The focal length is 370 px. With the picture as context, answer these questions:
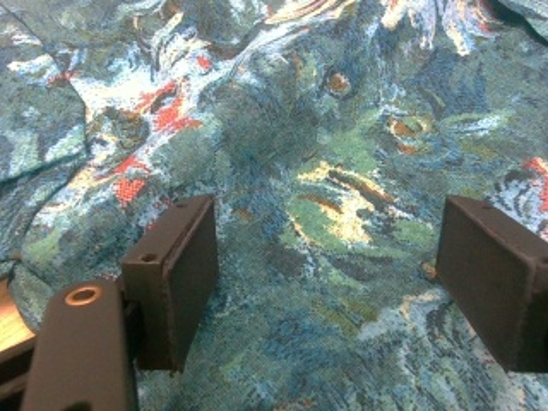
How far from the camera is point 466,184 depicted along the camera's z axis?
0.095 meters

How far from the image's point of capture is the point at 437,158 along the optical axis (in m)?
0.100

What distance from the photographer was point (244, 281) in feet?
0.268

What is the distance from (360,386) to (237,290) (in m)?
0.031

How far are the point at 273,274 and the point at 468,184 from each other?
5.7 cm

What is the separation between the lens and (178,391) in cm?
7.1

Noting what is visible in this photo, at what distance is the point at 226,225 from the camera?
0.090m

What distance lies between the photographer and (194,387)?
7.4 centimetres

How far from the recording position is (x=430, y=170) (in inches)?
3.85

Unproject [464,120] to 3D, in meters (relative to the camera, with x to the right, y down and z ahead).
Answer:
(0.057, -0.025, 0.108)

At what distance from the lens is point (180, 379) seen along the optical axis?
0.073 m

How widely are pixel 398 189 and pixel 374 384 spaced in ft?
0.155

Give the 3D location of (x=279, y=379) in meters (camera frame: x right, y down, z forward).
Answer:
(0.001, 0.034, 0.073)

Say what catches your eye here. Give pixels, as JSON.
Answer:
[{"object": "cloth", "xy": [326, 225]}]

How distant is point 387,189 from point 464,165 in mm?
23
